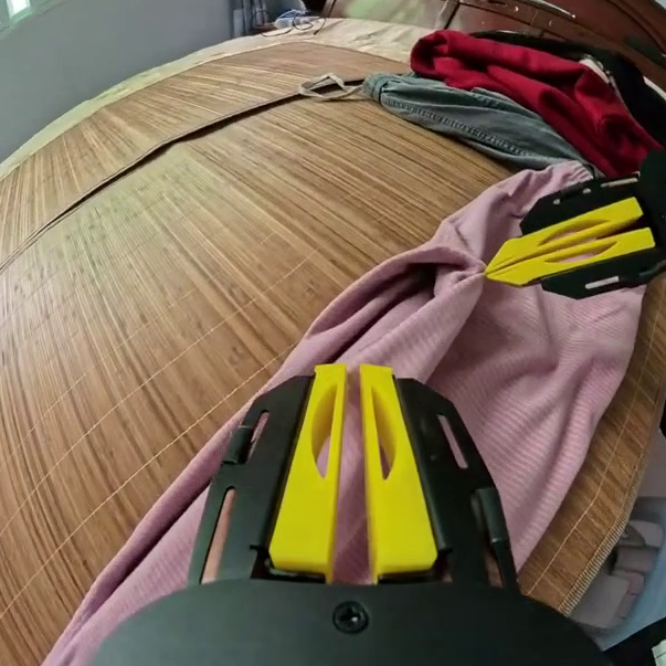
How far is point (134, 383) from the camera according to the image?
254 mm

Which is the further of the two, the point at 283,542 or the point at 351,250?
the point at 351,250

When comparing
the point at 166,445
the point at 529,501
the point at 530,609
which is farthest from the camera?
the point at 166,445

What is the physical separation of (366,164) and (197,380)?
0.373 meters

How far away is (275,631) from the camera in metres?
0.037

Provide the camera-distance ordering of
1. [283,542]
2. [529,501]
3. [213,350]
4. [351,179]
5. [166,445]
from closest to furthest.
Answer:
[283,542] < [529,501] < [166,445] < [213,350] < [351,179]

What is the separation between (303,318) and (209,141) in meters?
0.417

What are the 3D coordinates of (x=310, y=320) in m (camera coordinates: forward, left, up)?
(0.287, 0.020, 0.012)

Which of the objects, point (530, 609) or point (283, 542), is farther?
point (283, 542)

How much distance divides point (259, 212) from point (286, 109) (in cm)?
33.9

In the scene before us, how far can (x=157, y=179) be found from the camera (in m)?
0.420

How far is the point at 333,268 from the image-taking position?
1.046 ft

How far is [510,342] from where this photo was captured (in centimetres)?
24.5

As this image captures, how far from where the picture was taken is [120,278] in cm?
31.9

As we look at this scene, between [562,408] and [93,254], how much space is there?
0.552 meters

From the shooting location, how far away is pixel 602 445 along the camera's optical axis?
0.691 ft

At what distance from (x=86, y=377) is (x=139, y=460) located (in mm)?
113

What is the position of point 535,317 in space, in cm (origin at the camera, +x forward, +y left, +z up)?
(26.0, -19.1, 2.0)

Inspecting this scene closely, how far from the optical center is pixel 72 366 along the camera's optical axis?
262mm

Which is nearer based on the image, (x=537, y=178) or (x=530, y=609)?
(x=530, y=609)

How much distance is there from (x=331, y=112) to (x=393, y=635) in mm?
686

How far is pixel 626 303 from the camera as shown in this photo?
0.853 ft

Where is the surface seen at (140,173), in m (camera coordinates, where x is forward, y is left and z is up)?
(0.434, 0.318, 0.273)
